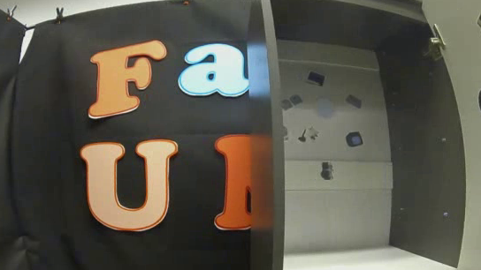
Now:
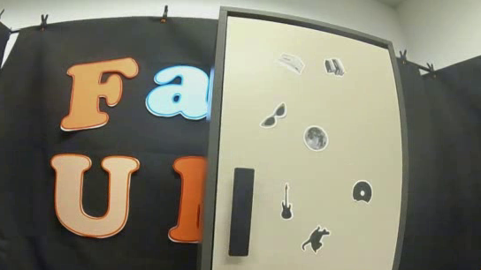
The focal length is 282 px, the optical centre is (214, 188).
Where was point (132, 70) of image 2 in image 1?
[159, 52]
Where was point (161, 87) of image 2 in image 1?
[193, 67]
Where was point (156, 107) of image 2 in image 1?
[189, 86]
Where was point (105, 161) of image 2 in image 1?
[140, 147]
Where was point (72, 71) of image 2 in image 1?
[95, 59]
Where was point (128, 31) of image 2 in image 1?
[150, 15]
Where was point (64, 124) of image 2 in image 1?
[92, 112]
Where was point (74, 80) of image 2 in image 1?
[99, 67]
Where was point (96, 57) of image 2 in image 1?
[120, 43]
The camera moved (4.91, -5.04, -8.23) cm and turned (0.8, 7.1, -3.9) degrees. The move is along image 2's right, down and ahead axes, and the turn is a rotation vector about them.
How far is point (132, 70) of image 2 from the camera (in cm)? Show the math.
Same point in image 1: (159, 52)
Lens distortion: too large to triangulate
Estimated depth ≈ 97.2 cm
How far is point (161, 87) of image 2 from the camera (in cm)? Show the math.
Same point in image 1: (193, 67)
Lens distortion: too large to triangulate
Estimated depth ≈ 97.7 cm
